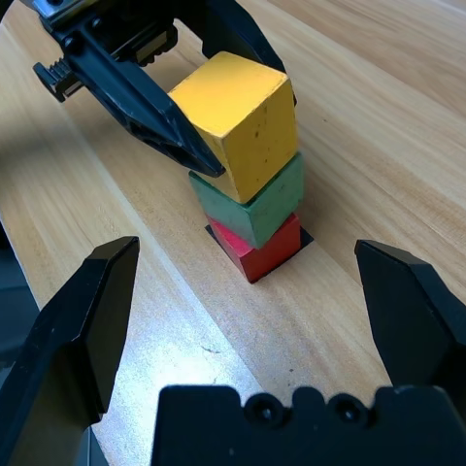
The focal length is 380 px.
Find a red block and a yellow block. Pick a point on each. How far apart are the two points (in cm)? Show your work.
Red block: at (255, 262), depth ≈ 22.0 cm
Yellow block: at (236, 99), depth ≈ 15.1 cm
Offset in the image plane ≈ 7.1 cm
Depth offset = 22.0 - 15.1 = 6.9 cm
Distance = √(offset in the image plane² + depth offset²) = √(7.1² + 6.9²) = 9.9 cm
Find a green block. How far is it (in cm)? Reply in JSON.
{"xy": [253, 220], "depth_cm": 18.5}
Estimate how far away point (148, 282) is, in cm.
25.5
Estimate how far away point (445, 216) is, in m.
0.226
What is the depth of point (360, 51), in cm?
31.0
